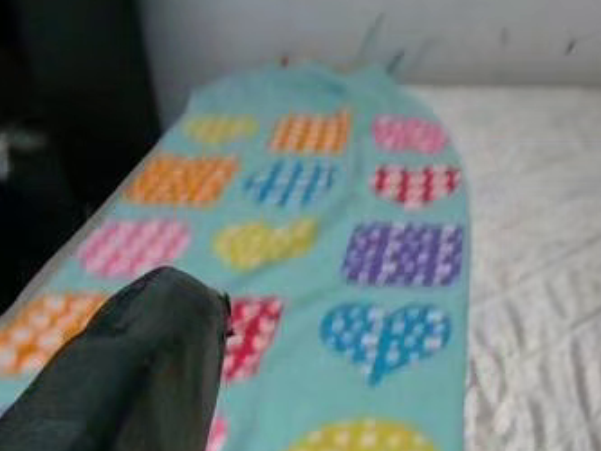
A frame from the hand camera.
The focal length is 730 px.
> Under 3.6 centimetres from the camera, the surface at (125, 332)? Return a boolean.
false
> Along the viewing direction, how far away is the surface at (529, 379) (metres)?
Approximately 0.635 metres.
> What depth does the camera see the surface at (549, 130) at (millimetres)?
I'd estimate 1114 millimetres.
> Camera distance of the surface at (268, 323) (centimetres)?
I'd say 74.0 centimetres.
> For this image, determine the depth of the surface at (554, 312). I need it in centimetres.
Maybe 71.6 centimetres.
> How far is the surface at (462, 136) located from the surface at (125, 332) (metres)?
About 1.077 metres apart.
